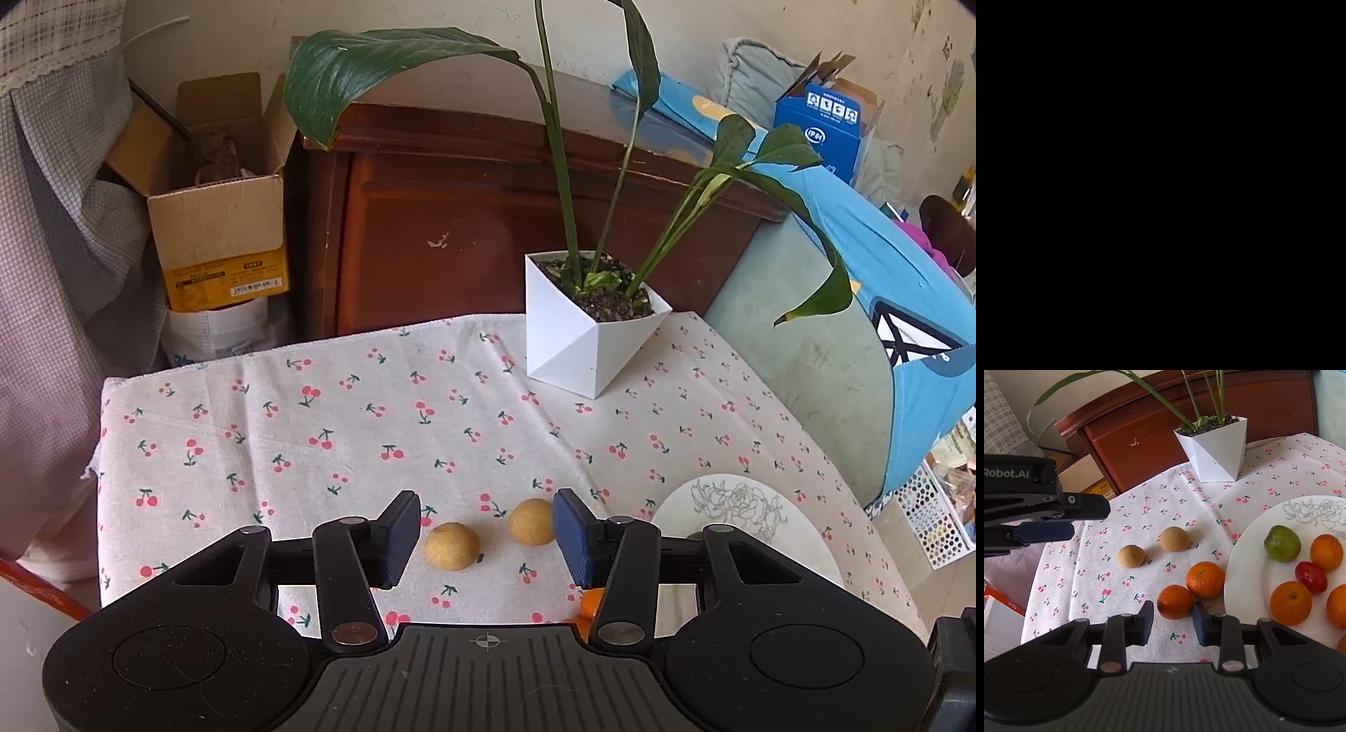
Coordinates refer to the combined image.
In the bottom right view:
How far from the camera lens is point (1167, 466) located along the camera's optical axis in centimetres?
33.8

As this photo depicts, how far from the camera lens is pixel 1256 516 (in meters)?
0.21

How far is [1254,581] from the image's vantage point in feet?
0.50

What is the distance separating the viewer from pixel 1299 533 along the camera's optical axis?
0.17 meters

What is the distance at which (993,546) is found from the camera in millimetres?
118

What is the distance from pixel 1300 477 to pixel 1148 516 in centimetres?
22.0

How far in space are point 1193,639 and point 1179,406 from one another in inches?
12.30

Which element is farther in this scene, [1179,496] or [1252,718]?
[1179,496]

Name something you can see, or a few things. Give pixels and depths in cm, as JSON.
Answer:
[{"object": "white plate", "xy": [1258, 543], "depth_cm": 17.1}, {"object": "small orange", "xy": [1175, 602], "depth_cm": 13.6}]

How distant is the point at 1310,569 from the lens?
0.410 feet

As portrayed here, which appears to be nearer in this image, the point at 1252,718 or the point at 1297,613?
the point at 1252,718

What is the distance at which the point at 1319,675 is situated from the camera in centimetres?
4.1

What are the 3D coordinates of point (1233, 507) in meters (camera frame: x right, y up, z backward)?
(0.081, 0.052, -0.231)

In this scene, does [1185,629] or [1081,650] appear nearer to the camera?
[1081,650]

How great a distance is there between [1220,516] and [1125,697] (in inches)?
8.35

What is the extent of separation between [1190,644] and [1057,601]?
18.0cm

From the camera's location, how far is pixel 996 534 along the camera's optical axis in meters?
0.12

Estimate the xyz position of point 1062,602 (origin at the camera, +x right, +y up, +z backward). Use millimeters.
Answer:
(-128, -63, -231)
